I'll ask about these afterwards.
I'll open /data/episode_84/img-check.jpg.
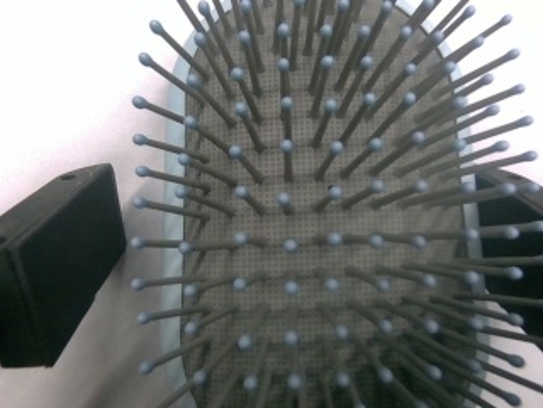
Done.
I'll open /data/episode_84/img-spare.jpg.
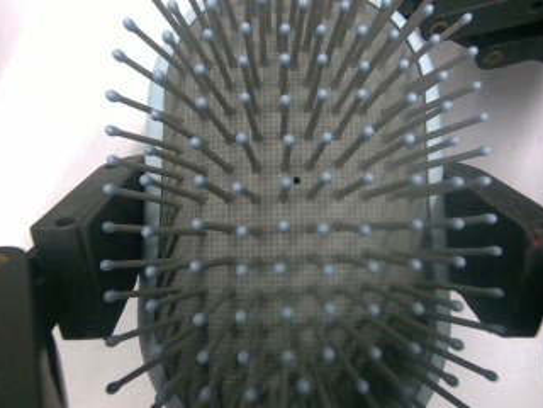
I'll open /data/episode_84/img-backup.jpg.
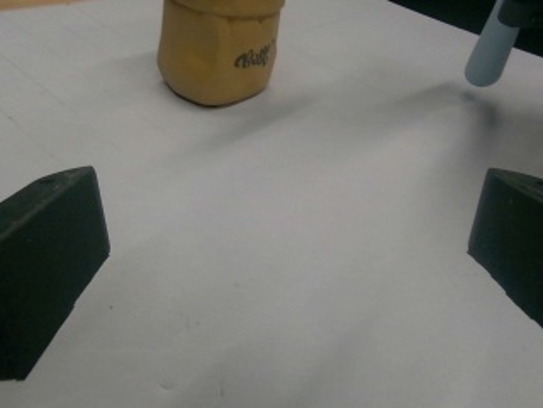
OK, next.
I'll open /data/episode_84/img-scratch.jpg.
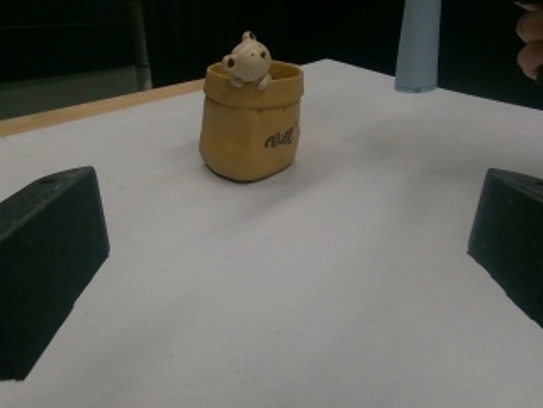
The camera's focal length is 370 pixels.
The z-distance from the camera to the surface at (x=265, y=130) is 27.2 cm.
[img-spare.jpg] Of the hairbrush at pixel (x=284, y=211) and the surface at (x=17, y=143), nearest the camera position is the hairbrush at pixel (x=284, y=211).
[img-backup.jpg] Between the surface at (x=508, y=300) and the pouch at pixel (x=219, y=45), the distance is 20.9 cm.
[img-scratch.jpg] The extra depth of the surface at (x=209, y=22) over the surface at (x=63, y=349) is 165.0 cm.
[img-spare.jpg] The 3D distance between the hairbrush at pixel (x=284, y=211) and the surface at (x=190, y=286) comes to 2.8 cm.
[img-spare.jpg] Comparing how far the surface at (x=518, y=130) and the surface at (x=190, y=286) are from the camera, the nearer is the surface at (x=190, y=286).
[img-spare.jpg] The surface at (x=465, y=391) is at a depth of 14.2 cm.
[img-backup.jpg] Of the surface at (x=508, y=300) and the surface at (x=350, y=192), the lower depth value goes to the surface at (x=508, y=300).
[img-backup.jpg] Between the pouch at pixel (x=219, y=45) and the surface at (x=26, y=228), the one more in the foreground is the surface at (x=26, y=228).
